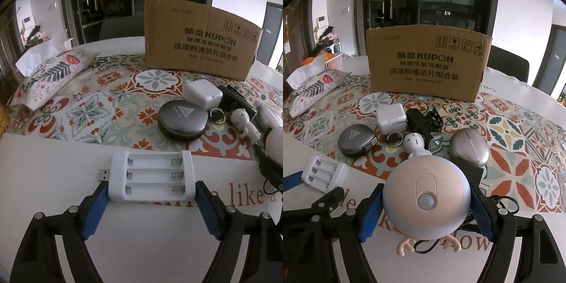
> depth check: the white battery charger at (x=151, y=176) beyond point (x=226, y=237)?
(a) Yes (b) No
(a) Yes
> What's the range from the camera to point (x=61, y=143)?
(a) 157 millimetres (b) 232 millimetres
(a) 157 millimetres
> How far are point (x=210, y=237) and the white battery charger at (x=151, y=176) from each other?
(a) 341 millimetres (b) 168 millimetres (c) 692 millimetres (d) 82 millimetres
(d) 82 millimetres
